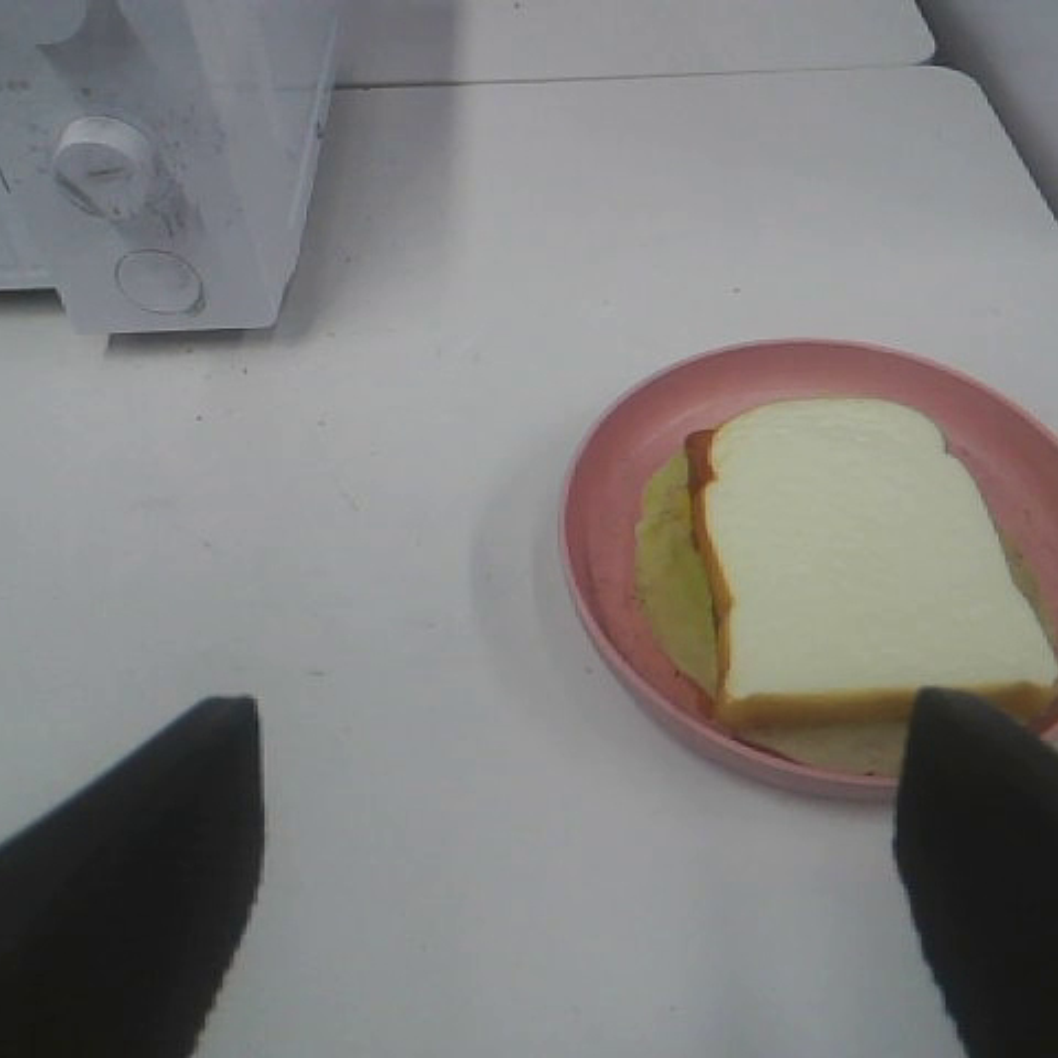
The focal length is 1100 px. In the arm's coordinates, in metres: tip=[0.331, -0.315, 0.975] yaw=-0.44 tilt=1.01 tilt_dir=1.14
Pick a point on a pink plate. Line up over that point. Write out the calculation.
Pink plate: pixel (616, 472)
Going straight down, the gripper lands: below the image
Gap right in the image ≈ 0.018 m
Gap up in the image ≈ 0.227 m
Image right, in the arm's axes = (cos(yaw), sin(yaw)) = (cos(-0.44), sin(-0.44)) = (0.905, -0.426)
Image up, in the arm's axes = (-sin(yaw), cos(yaw)) = (0.426, 0.905)
Move = gap right * image right + gap up * image up = 0.018 * (0.905, -0.426) + 0.227 * (0.426, 0.905) = (0.113, 0.198) m
New position = tip + move = (0.331, -0.315) + (0.113, 0.198) = (0.444, -0.117) m
Length of the move = sqrt(0.113^2 + 0.198^2) = 0.228 m
Lined up already (within 0.02 m)? 0.228 >= 0.02, so no
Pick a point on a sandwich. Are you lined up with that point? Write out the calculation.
Sandwich: pixel (869, 563)
Going straight down, the gripper lands: below the image
Gap right in the image ≈ 0.101 m
Gap up in the image ≈ 0.158 m
Image right, in the arm's axes = (cos(yaw), sin(yaw)) = (cos(-0.44), sin(-0.44)) = (0.905, -0.426)
Image up, in the arm's axes = (-sin(yaw), cos(yaw)) = (0.426, 0.905)
Move = gap right * image right + gap up * image up = 0.101 * (0.905, -0.426) + 0.158 * (0.426, 0.905) = (0.159, 0.100) m
New position = tip + move = (0.331, -0.315) + (0.159, 0.100) = (0.490, -0.215) m
Length of the move = sqrt(0.159^2 + 0.100^2) = 0.188 m
Lined up (within 0.02 m)? 0.188 >= 0.02, so no
